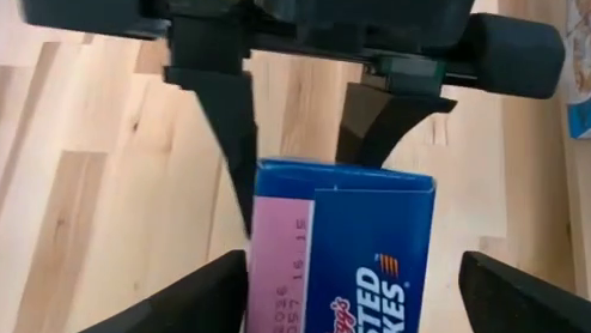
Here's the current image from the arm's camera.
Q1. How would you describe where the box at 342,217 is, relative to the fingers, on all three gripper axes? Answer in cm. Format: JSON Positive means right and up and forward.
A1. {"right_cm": -0.5, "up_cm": 2.3, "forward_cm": -1.9}

